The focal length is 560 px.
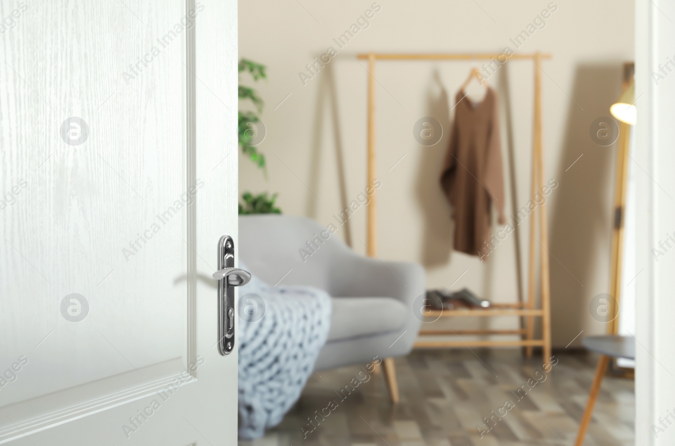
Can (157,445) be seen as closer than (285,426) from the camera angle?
Yes

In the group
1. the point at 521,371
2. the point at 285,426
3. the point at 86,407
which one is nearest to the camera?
the point at 86,407

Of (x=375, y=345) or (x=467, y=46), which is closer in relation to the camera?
(x=375, y=345)

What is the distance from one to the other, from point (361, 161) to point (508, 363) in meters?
1.37

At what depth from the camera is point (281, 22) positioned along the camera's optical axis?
3.17 m

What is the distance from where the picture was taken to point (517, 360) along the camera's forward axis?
3.04 metres

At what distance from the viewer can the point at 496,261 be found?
3.19m

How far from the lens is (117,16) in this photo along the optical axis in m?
0.66

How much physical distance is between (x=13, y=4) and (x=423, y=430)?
1860 millimetres

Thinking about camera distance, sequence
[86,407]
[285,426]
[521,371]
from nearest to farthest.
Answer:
[86,407], [285,426], [521,371]

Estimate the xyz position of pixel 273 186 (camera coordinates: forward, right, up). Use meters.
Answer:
(3.22, -0.37, 0.21)

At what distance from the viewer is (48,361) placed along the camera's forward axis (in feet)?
1.93

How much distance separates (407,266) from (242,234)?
2.51 ft

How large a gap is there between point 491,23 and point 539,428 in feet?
7.18

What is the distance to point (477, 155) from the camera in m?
3.00

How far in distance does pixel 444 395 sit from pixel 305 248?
920 millimetres

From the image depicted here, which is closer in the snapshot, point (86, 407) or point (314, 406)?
point (86, 407)

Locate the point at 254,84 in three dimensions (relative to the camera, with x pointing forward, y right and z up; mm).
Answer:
(3205, -476, 798)

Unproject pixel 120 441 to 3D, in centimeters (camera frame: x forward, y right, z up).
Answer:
(66, -26, -26)

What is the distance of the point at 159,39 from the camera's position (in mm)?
716

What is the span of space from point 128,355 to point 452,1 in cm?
298

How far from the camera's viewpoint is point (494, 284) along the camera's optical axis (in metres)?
3.21

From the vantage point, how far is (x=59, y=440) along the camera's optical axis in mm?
598
